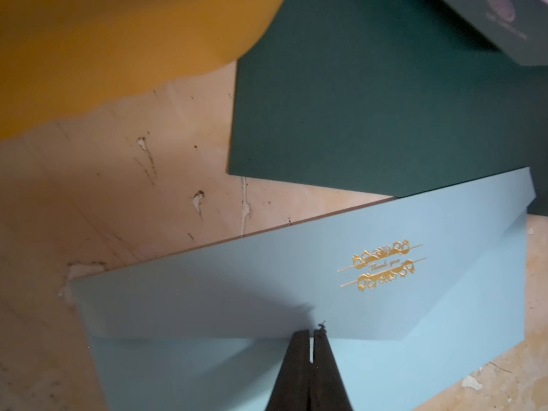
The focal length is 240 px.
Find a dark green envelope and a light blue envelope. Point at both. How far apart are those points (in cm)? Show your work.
Dark green envelope: pixel (391, 98), depth ≈ 10.7 cm
Light blue envelope: pixel (359, 270), depth ≈ 11.1 cm
Offset in the image plane ≈ 7.3 cm
Depth offset = 11.1 - 10.7 = 0.4 cm
Total distance = √(offset in the image plane² + depth offset²) = √(7.3² + 0.4²) = 7.3 cm
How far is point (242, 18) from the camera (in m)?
0.079
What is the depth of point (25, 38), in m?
0.061
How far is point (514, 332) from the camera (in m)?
0.163
